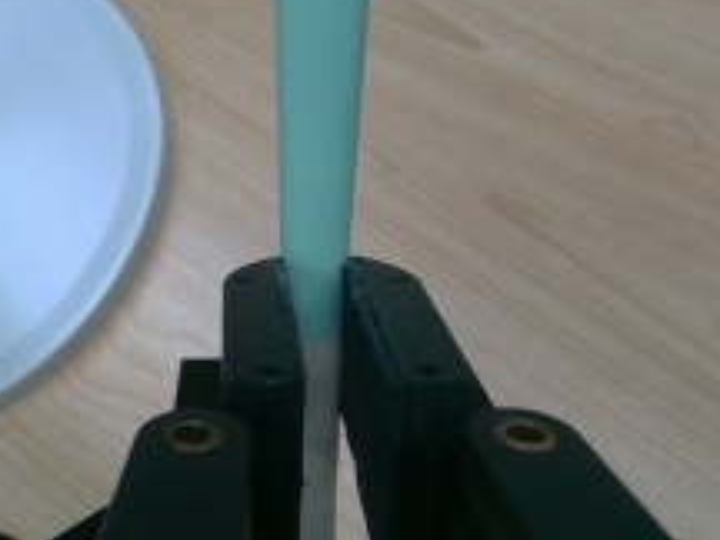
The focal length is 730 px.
Operator: Along the viewing direction, how far away is the teal handle (centimeters)? Return JSON.
Robot: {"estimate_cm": 8.2}
Operator: Is the surface at (108, 488) further away from the camera than the surface at (628, 21)? Return JSON.
Robot: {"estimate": false}
